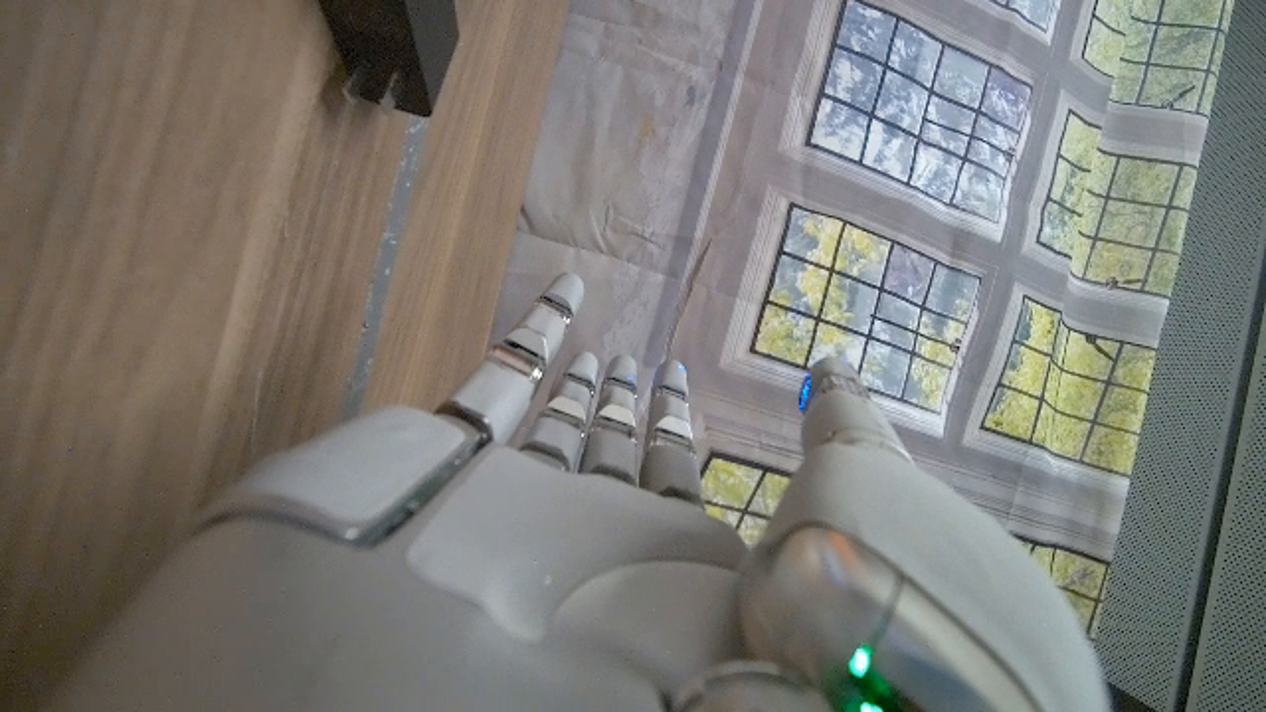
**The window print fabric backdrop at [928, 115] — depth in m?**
The distance between the lens and the window print fabric backdrop at [928, 115] is 0.528 m.

